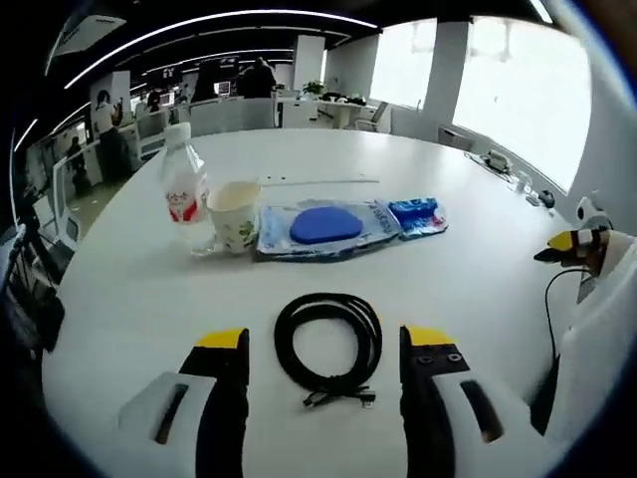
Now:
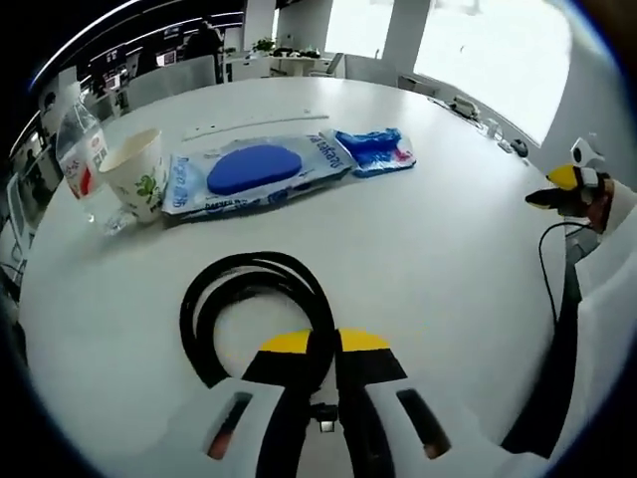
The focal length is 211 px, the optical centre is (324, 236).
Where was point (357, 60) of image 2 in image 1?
[401, 110]
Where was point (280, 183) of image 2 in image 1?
[347, 241]
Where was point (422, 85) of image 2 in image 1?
[460, 137]
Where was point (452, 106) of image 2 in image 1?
[486, 160]
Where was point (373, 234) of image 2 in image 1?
[411, 285]
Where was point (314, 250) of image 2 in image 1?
[370, 293]
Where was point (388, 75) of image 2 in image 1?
[429, 127]
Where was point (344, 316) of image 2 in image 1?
[388, 337]
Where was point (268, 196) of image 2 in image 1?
[339, 251]
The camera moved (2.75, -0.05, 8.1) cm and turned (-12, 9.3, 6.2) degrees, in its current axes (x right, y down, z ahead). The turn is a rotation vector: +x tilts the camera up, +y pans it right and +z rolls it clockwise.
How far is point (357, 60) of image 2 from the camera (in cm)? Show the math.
Match in image 1: (401, 110)
Lens distortion: too large to triangulate
Depth ≈ 100.3 cm
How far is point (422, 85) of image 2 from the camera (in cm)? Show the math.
Match in image 1: (460, 137)
Lens distortion: too large to triangulate
Depth ≈ 159.2 cm
